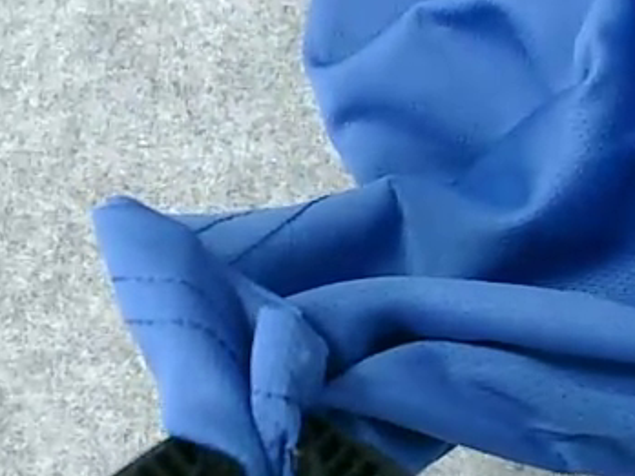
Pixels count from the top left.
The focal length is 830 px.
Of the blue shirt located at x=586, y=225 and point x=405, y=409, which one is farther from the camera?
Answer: The blue shirt located at x=586, y=225.
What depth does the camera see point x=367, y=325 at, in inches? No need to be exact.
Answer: 5 in.
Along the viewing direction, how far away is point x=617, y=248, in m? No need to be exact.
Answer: 0.15 m.
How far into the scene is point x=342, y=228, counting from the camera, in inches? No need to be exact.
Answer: 6 in.
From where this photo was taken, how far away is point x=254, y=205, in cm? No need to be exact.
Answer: 21 cm.
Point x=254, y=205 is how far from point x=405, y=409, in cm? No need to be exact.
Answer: 9 cm.
